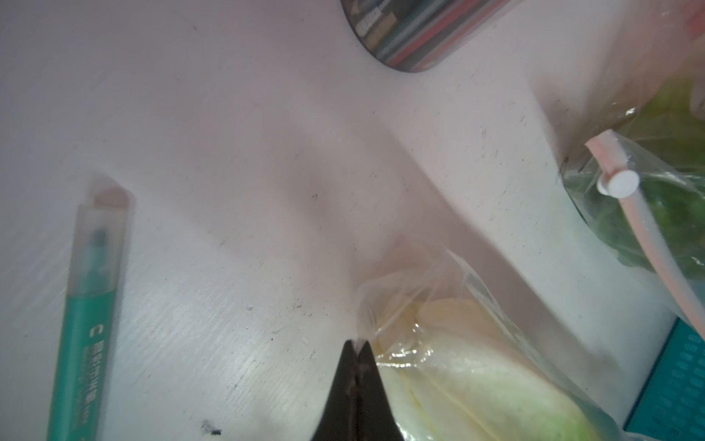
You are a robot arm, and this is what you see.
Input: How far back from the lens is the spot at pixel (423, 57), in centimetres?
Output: Roughly 13.8 centimetres from the viewpoint.
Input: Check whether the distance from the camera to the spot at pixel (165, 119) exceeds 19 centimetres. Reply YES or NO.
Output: NO
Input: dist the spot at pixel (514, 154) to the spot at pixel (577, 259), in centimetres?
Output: Close to 12.1 centimetres.
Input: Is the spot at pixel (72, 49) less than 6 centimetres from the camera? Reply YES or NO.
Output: NO
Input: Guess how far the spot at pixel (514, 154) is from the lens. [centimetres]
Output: About 18.7 centimetres.
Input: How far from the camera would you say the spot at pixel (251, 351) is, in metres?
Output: It's 0.140 metres away.
